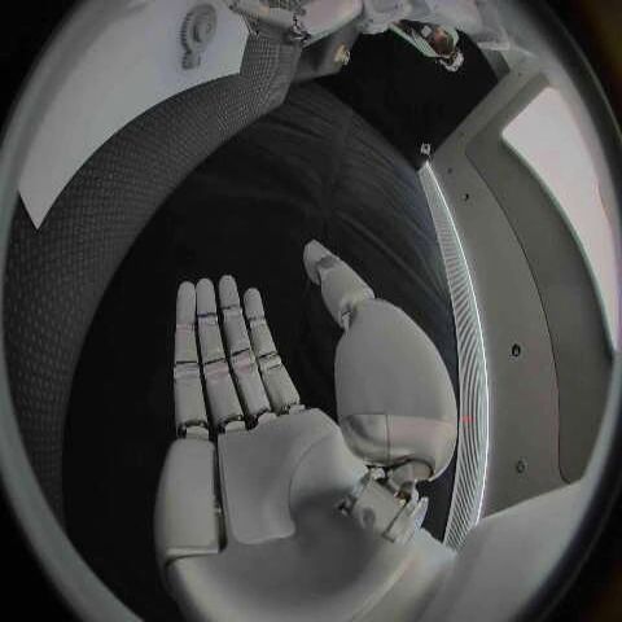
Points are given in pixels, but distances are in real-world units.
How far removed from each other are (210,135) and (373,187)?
1.24 meters

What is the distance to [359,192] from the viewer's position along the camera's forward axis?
1017mm

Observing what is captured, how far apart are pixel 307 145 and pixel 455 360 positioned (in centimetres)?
160.2

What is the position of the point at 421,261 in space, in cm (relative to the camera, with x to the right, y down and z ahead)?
(89.7, -31.0, 116.6)

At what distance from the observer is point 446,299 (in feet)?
4.00

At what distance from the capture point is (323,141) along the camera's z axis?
40.69 inches

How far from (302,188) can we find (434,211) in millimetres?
2105

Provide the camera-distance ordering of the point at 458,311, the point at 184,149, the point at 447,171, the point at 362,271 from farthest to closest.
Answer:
the point at 447,171, the point at 458,311, the point at 362,271, the point at 184,149

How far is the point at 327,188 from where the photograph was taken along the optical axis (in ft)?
2.82

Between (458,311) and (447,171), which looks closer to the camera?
(458,311)

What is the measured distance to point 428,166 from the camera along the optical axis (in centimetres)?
208.6

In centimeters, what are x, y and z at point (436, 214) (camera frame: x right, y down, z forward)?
(169.7, -101.3, 178.4)

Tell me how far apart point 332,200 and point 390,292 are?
0.49 meters

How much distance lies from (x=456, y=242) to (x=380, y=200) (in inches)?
43.85

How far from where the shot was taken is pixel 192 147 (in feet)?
0.72

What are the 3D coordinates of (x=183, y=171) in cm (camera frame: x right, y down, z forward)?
(-22.5, -20.3, 23.0)

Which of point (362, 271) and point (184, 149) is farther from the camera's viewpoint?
point (362, 271)

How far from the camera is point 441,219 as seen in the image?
168.8 centimetres

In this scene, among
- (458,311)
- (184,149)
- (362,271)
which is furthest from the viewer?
(458,311)

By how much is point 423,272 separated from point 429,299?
0.18 metres

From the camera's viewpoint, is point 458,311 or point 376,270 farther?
point 458,311

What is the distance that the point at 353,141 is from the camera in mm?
1294

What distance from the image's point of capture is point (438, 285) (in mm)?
1208
